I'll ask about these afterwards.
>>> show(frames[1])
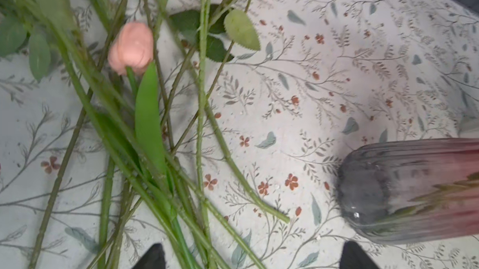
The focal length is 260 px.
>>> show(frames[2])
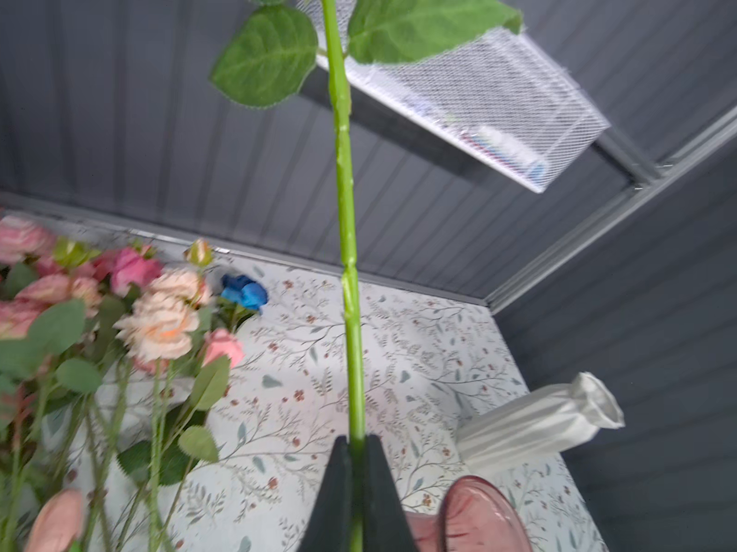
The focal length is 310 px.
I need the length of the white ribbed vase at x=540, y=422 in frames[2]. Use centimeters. Approximately 25.0 centimeters
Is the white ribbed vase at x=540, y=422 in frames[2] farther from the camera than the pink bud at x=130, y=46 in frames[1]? Yes
